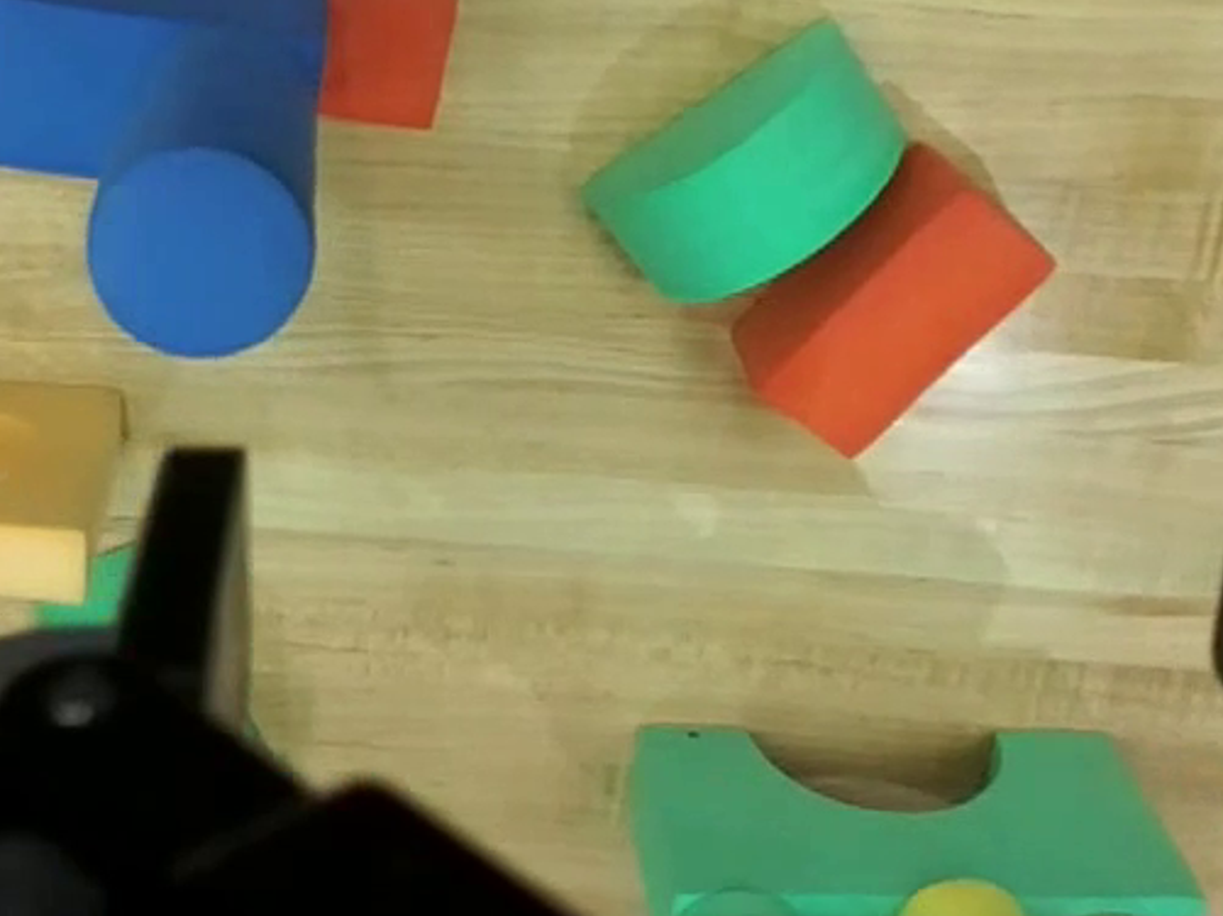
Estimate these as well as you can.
Q1. If this photo were flipped vertically, which side of the red block @ (860, 326) would the blue cylinder @ (198, 228) appear on, right or left?
A) right B) left
A1. B

Q2. To set a sponge in the opposite half of the image from the red block @ (860, 326), should the robot put it in the left or right half?
A) left B) right
A2. A

Q3. Is it true that the red block @ (860, 326) is closer to the camera than the blue cylinder @ (198, 228)?
A) no B) yes
A3. A

Q4. If a portrait-mode effect kept the foreground crisp and blurred the background, which of the red block @ (860, 326) or the blue cylinder @ (198, 228) would end up sharper?
A) the red block B) the blue cylinder
A4. B

